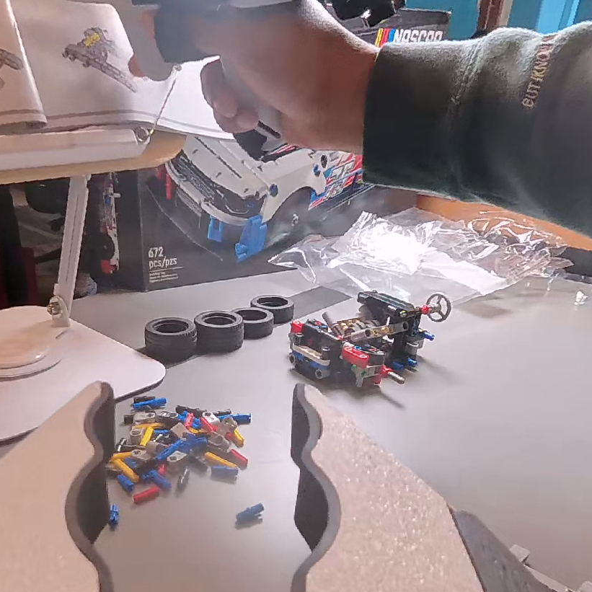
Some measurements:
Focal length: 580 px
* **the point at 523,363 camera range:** 20.4 inches.
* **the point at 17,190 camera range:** 101.8 inches.
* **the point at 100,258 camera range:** 25.1 inches.
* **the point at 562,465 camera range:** 14.6 inches.
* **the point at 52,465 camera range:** 3.7 inches.
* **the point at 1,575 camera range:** 2.7 inches.
